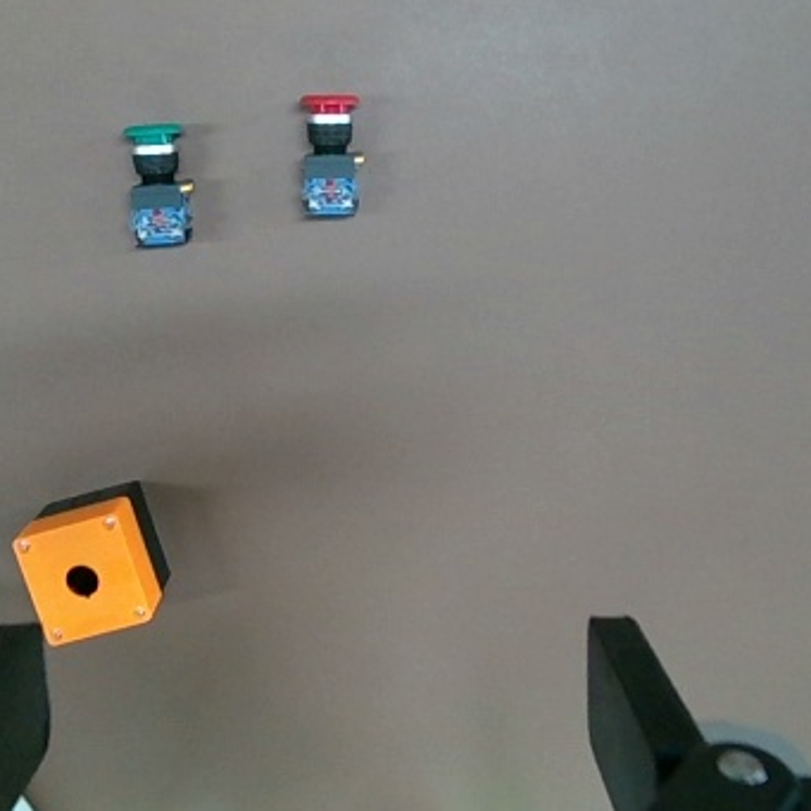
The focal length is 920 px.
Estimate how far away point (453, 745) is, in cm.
68.6
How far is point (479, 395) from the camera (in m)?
0.641
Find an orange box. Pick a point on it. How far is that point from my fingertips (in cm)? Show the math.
Where the fingertips would meet: pixel (318, 636), depth ~ 16.4 cm
Orange box: pixel (93, 567), depth ~ 59.5 cm
Ahead = object depth - fingertip depth = 59.5 - 16.4 = 43.1 cm
Right of the fingertips ~ -17.4 cm
Down from the fingertips ~ 11.3 cm
Straight-line distance = sqrt(ahead**2 + right**2 + down**2) = sqrt(43.1**2 + (-17.4)**2 + 11.3**2) = 47.8 cm
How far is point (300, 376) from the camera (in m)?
0.639
